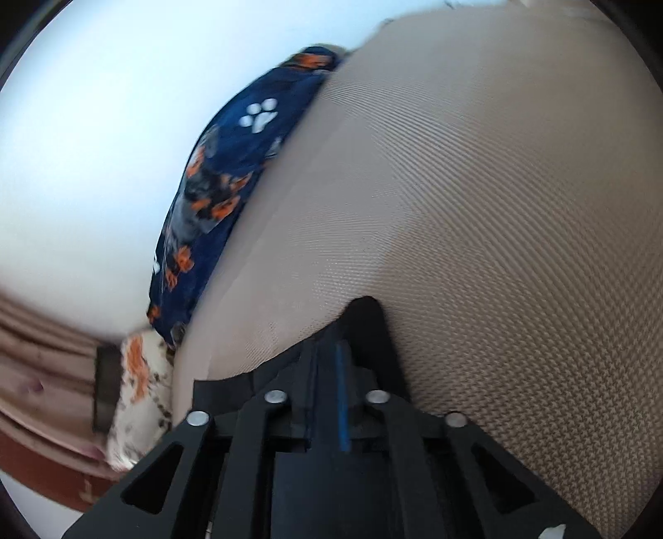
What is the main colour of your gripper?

Black

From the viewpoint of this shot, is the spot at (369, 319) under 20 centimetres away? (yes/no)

yes

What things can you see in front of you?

I can see a large beige textured surface, a navy cloth with paw prints and orange patterns, a pale patterned item, pinkish-brown draped fabric and a pale wall.

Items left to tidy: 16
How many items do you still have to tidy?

16 items

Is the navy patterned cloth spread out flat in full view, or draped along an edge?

It is draped along the edge of the beige surface.

